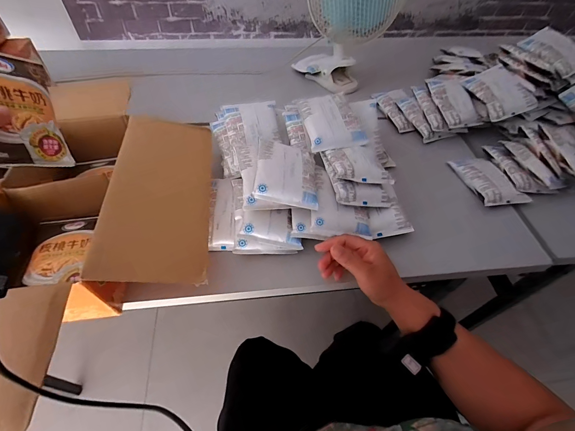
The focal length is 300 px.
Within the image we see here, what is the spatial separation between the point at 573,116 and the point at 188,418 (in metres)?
1.411

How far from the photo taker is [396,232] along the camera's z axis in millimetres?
467

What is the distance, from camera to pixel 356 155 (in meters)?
0.475

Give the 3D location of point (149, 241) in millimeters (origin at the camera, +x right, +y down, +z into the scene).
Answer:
(-174, 34, 378)

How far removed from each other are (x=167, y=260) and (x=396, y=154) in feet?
1.937

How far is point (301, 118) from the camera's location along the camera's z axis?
0.532m

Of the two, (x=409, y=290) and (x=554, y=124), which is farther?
(x=554, y=124)

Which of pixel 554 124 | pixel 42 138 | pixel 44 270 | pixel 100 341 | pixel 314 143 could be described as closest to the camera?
pixel 42 138

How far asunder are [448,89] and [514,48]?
0.177 m

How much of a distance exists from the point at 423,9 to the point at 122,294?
1.371 metres

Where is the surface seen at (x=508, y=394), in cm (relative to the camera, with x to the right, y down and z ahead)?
(25.7, 20.9, 34.8)

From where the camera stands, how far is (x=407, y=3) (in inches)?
44.04

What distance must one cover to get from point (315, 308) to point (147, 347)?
63.0 centimetres

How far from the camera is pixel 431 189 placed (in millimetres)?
680

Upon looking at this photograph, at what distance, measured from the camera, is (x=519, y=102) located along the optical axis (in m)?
0.629

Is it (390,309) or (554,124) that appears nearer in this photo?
(390,309)

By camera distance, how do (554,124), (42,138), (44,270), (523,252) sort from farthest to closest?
(554,124) > (523,252) > (44,270) > (42,138)

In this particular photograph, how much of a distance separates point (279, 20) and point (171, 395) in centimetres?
140.3

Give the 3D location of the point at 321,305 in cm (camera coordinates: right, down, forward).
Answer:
(12.3, 32.9, 108.6)

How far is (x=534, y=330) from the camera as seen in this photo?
1.432 meters

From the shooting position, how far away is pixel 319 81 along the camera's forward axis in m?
0.799

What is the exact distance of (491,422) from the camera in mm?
356

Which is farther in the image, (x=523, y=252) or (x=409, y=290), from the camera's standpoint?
(x=523, y=252)
